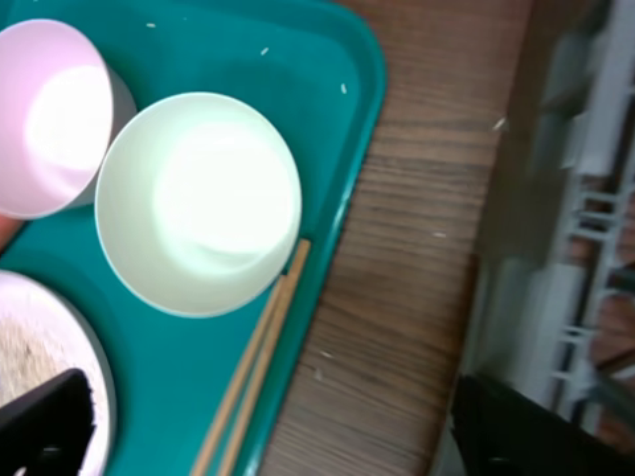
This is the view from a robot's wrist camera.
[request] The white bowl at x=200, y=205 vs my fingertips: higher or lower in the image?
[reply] Higher
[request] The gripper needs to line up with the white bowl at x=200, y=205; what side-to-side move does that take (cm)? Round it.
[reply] left: 5
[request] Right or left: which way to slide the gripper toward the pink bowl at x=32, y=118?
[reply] left
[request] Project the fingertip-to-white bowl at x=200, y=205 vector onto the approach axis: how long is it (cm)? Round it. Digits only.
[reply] 19
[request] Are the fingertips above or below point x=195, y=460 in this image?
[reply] Above
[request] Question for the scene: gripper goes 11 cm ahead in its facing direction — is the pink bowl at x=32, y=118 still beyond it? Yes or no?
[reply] Yes
